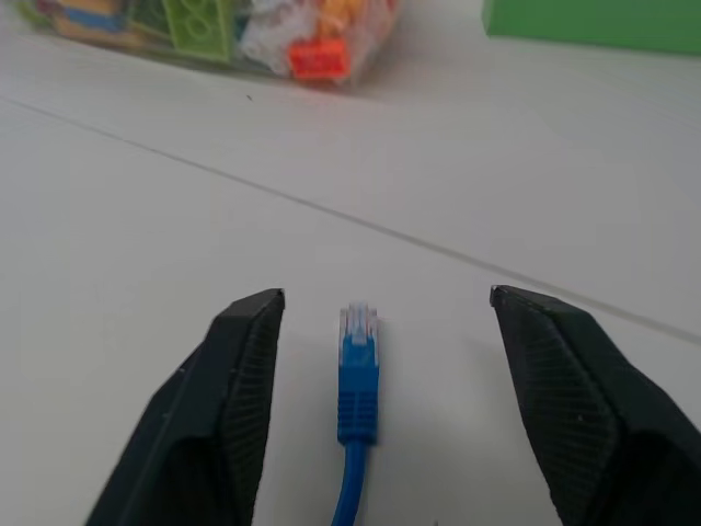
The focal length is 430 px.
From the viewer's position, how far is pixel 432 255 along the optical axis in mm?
170

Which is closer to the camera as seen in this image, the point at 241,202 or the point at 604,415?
the point at 604,415

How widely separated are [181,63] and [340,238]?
8.17 inches

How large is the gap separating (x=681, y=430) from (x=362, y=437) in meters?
0.072

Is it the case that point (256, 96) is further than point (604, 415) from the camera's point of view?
Yes

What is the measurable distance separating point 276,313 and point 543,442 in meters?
0.055

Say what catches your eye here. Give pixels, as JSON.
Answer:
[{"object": "blue Ethernet cable", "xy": [358, 374]}]

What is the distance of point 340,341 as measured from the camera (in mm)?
132

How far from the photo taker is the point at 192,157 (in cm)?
22.1

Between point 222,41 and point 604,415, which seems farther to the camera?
point 222,41

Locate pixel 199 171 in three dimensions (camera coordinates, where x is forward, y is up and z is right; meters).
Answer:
(0.214, 0.045, -0.072)

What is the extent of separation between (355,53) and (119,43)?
0.186 meters

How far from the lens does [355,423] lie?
0.113m

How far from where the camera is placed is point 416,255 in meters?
0.170

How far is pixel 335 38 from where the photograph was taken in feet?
0.801

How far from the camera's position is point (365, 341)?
5.08 inches

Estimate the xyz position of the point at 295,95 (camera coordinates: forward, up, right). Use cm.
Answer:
(26.7, 10.3, -3.1)

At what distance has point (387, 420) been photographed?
0.390 feet
